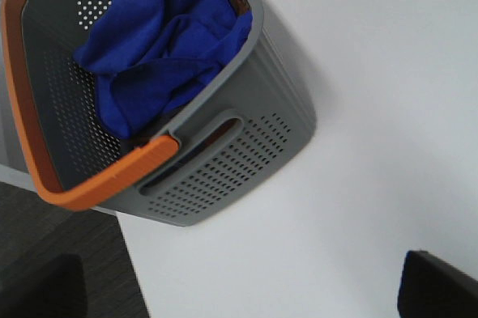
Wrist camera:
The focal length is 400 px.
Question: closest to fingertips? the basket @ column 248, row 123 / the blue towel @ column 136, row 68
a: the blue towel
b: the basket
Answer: b

